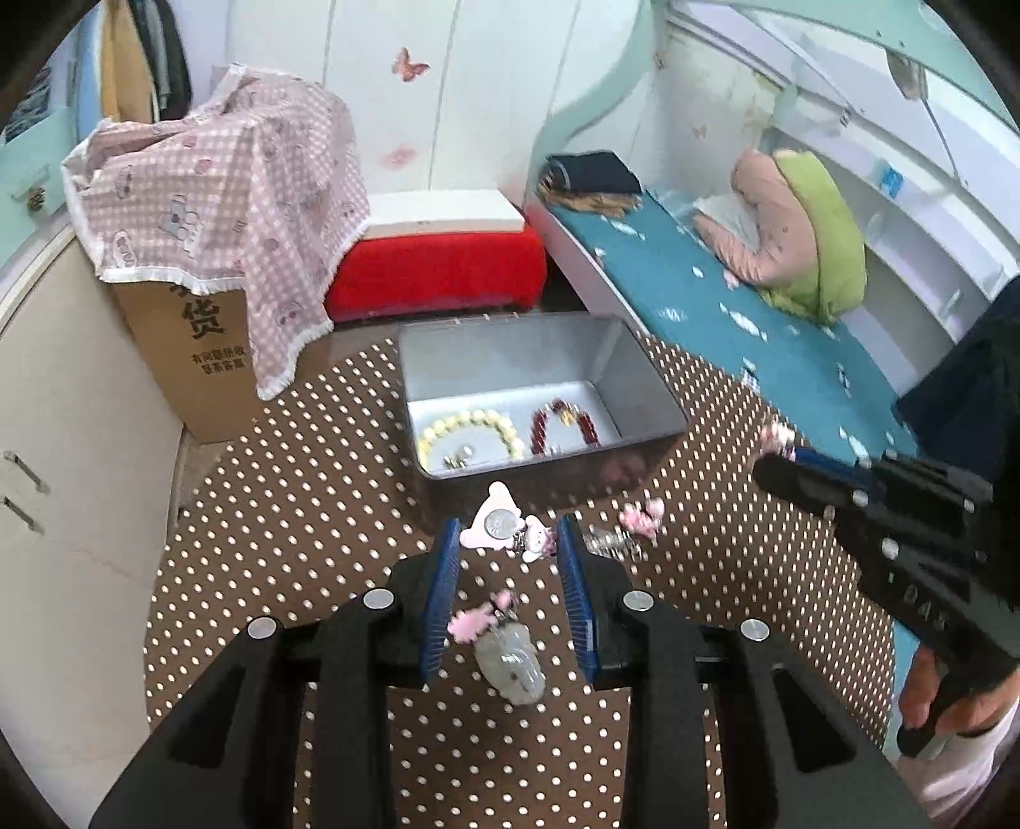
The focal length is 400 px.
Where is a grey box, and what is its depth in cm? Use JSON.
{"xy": [504, 364], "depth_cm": 25.6}
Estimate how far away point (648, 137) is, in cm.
126.7
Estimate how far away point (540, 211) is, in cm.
130.4
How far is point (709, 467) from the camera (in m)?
0.276
